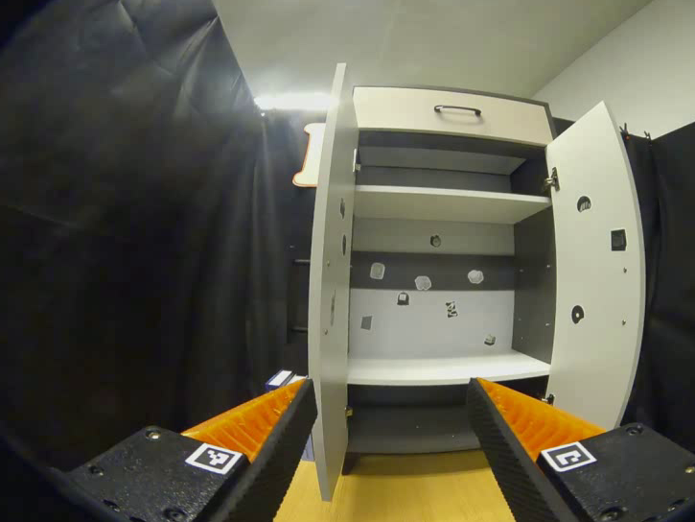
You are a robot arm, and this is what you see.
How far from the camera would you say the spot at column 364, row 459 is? 65.1 centimetres
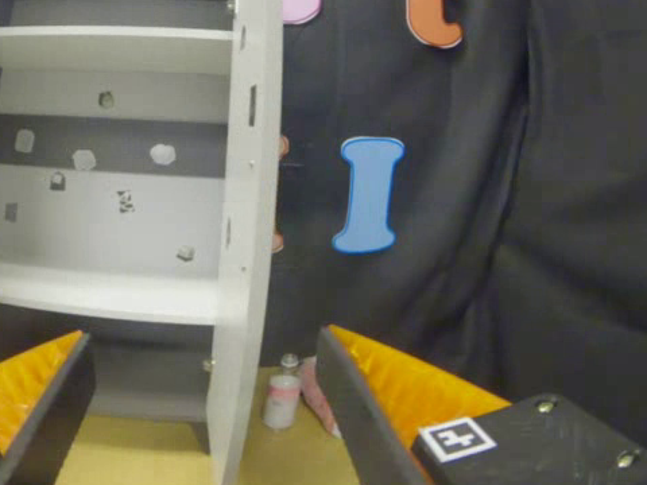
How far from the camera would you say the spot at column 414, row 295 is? 116.9 centimetres
